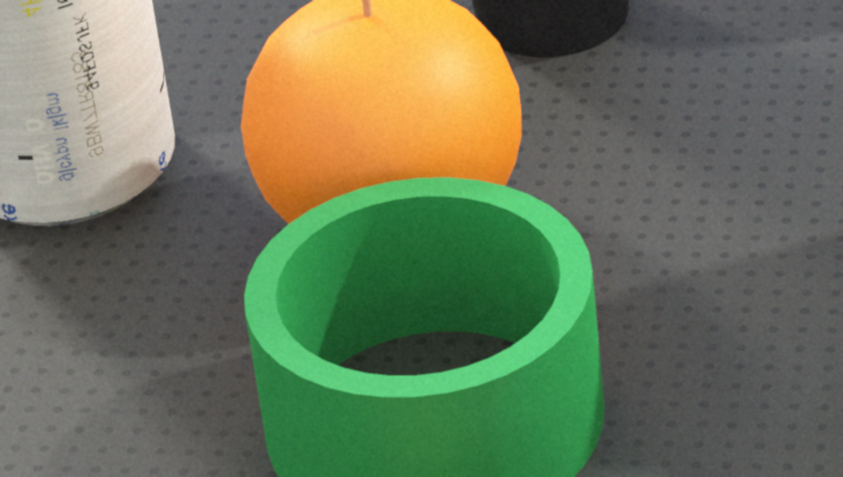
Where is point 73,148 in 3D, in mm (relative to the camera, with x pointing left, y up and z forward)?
(101, 26, 1111)

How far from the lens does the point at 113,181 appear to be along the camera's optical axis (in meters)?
1.12

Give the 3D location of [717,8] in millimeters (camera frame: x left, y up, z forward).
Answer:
(-92, 71, 1189)

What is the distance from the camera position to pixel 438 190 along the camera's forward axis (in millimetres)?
1050

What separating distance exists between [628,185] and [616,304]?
0.06 metres

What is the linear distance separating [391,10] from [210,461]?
0.452 ft

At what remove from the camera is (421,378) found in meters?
0.99

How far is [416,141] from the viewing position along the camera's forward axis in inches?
41.70

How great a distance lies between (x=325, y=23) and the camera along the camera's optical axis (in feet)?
3.53

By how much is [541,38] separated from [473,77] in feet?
0.35

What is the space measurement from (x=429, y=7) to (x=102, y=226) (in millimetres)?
126

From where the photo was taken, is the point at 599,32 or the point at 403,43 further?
the point at 599,32

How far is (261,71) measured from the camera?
108.1cm

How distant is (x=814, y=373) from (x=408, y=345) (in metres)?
0.12

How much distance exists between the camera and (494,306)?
3.500 ft

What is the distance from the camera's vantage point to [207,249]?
3.668 feet

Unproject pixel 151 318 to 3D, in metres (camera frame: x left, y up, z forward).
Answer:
(0.077, -0.023, 1.095)

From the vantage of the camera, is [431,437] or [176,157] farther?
[176,157]

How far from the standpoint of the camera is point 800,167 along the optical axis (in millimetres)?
1122

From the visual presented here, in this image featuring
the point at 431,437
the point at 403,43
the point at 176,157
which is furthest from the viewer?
the point at 176,157

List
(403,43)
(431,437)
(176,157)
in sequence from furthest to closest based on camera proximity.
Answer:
(176,157) → (403,43) → (431,437)

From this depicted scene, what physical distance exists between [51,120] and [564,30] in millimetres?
167
